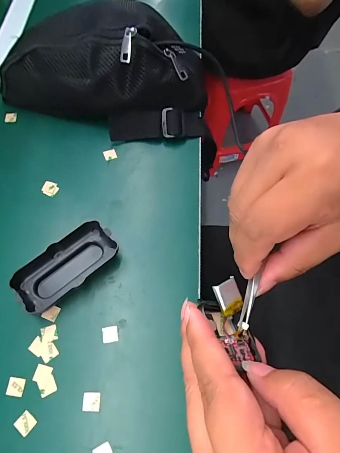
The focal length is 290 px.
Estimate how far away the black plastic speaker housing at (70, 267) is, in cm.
31.6
